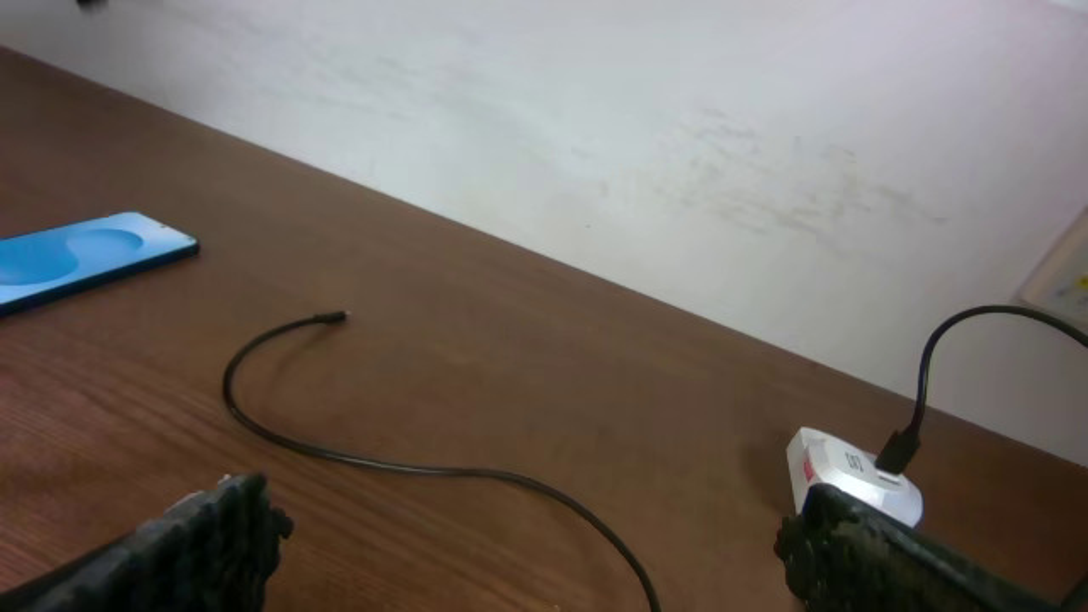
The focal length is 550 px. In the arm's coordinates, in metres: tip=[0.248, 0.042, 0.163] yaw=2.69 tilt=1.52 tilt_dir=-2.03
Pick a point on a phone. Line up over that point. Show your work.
Phone: pixel (70, 257)
Going straight down, the gripper lands: below the image
Gap right in the image ≈ -0.297 m
Gap up in the image ≈ 0.280 m
Image right, in the arm's axes = (cos(yaw), sin(yaw)) = (cos(2.69), sin(2.69)) = (-0.900, 0.436)
Image up, in the arm's axes = (-sin(yaw), cos(yaw)) = (-0.436, -0.900)
Move = gap right · image right + gap up · image up = -0.297 · (-0.900, 0.436) + 0.280 · (-0.436, -0.900) = (0.145, -0.381) m
New position = tip + move = (0.248, 0.042) + (0.145, -0.381) = (0.393, -0.339) m
Length of the move = √(0.145² + (-0.381)²) = 0.408 m
Already lined up (within 0.02 m)? 0.408 ≥ 0.02, so no
